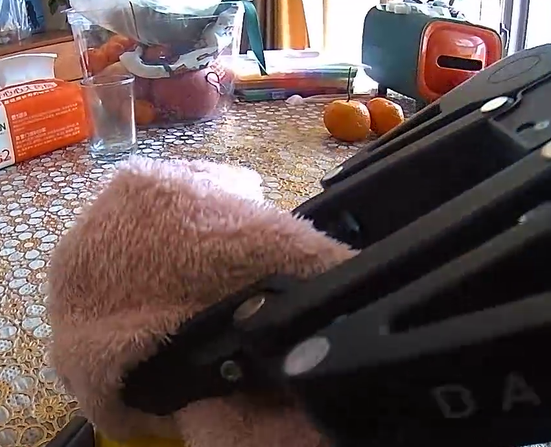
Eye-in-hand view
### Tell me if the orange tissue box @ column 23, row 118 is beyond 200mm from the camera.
yes

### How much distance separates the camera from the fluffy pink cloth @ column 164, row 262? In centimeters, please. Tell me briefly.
The distance from the camera to the fluffy pink cloth @ column 164, row 262 is 9.3cm.

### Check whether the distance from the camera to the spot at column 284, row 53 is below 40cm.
no

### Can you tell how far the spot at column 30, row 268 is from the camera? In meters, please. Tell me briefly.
The spot at column 30, row 268 has a depth from the camera of 0.290m.

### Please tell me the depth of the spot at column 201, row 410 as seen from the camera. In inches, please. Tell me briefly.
Looking through the camera, the spot at column 201, row 410 is about 3.6in away.

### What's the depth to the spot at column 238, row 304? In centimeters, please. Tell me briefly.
From where the picture was taken, the spot at column 238, row 304 is about 8.7cm away.

